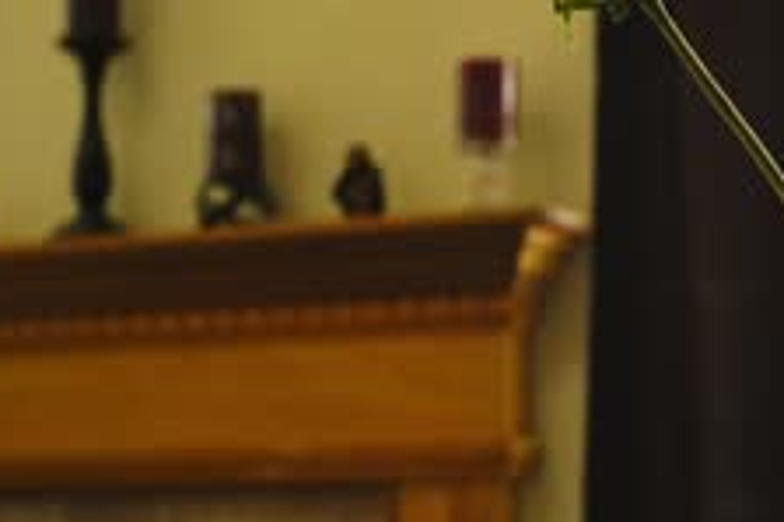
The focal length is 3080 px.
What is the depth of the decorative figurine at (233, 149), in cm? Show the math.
Endpoints: (219, 88), (240, 222)
Physical span ≈ 19.1 cm
Span in pixels = √((240 − 219)² + (222 − 88)²) = 136 px
Depth = focal length × physical span ÷ span in pixels = 3080 × 19.1 ÷ 136 = 432.6 cm
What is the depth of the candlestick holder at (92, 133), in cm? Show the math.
Endpoints: (89, 48), (89, 236)
Physical span ≈ 27.4 cm
Span in pixels = 236 − 48 = 188 px
Depth = focal length × physical span ÷ span in pixels = 3080 × 27.4 ÷ 188 = 448.9 cm
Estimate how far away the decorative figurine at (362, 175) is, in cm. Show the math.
Endpoints: (358, 142), (358, 217)
Physical span ≈ 10.3 cm
Span in pixels = 217 − 142 = 75 px
Depth = focal length × physical span ÷ span in pixels = 3080 × 10.3 ÷ 75 = 423.0 cm
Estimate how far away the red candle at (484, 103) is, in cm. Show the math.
Endpoints: (487, 54), (487, 152)
Physical span ≈ 12.8 cm
Span in pixels = 152 − 54 = 98 px
Depth = focal length × physical span ÷ span in pixels = 3080 × 12.8 ÷ 98 = 402.3 cm
